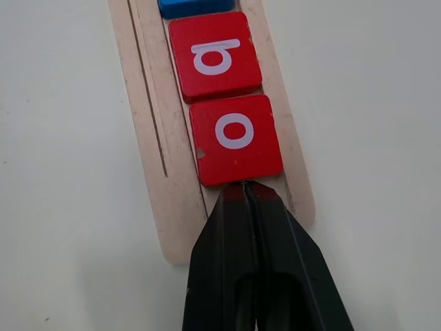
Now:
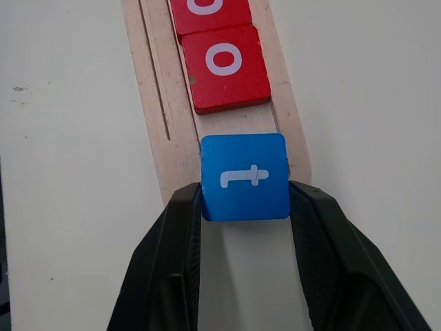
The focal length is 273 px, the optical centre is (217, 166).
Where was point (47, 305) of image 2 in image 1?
out of view
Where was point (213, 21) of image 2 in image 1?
[221, 81]
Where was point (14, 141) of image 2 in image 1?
out of view
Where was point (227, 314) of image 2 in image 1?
out of view
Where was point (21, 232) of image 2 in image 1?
out of view
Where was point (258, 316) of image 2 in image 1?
out of view
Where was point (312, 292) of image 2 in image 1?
on the gripper
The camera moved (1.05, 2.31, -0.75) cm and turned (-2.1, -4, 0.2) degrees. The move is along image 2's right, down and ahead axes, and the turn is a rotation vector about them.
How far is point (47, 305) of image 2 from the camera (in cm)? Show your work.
Same point in image 1: out of view, so can't triangulate
Depth by eye ≈ 10.8 cm
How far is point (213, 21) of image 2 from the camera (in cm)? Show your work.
Same point in image 1: (221, 81)
Lens distortion: small
Corrected for the turn = (221, 81) rotated by (2.1, 4, -0.2) degrees = (240, 70)
Disparity in y = 70 - 21 = 49 px
Pixels from centre = 70 - 166 = -96 px
Depth = (focal length · move down - pixels from centre · move ahead) / disparity = (273 · 2.31 - (-96) · (-0.75)) / 49 = (630.63 - 72) / 49 = 558.63 / 49 = 11.4 cm
